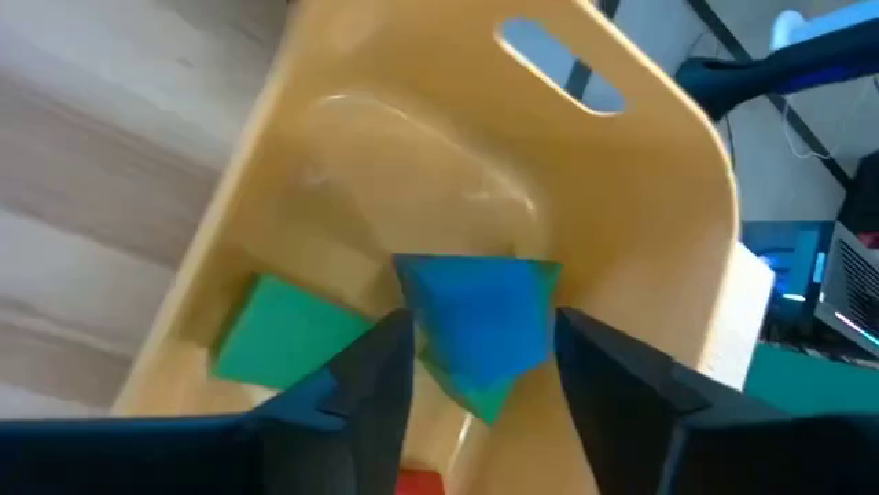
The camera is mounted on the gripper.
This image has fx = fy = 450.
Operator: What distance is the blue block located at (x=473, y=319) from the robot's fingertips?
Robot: 2.5 cm
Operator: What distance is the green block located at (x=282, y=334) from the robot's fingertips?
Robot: 7.1 cm
